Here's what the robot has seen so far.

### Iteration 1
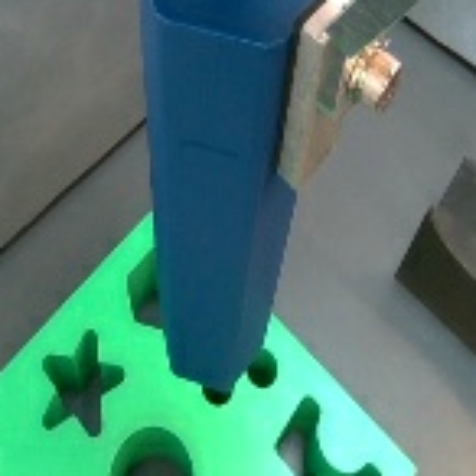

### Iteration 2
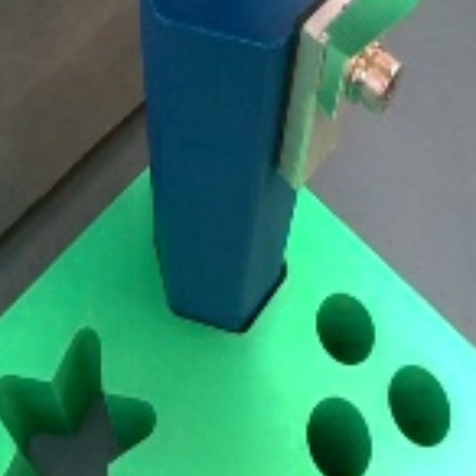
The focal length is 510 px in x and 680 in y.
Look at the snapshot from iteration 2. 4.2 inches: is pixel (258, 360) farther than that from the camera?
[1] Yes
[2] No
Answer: 1
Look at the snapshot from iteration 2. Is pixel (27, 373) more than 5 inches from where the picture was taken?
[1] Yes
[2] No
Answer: 1
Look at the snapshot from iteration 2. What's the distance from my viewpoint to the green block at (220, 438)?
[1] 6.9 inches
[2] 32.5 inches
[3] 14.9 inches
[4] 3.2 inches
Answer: 1
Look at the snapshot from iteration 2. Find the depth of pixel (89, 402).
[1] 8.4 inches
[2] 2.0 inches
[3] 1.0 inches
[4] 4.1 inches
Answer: 1
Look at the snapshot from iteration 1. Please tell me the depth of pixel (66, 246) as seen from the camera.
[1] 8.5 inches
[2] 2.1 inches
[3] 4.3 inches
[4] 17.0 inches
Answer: 4
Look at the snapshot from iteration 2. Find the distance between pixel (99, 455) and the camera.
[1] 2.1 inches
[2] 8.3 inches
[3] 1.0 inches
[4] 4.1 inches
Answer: 2
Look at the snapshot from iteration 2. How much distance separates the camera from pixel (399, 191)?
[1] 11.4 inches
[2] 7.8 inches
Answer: 1
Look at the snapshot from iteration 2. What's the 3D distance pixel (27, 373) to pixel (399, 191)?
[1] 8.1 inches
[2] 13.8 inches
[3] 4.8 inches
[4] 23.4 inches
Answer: 1
